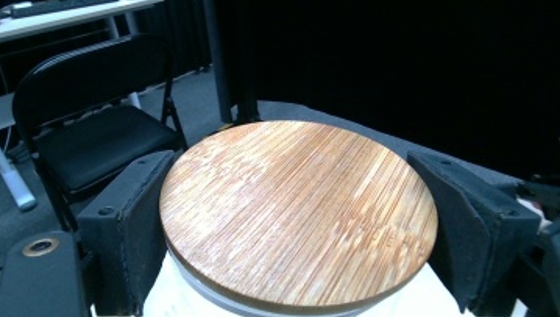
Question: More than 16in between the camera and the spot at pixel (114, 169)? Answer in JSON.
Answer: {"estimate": true}

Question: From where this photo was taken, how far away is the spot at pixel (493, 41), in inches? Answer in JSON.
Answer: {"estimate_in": 26.9}

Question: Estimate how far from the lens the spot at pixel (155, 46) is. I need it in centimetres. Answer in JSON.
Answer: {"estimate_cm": 89.4}

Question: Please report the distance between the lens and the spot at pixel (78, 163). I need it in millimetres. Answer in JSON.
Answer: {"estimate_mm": 971}

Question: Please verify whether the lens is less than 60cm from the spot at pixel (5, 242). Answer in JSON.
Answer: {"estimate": false}

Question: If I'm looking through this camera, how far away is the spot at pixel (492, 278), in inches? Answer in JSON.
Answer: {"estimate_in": 2.9}

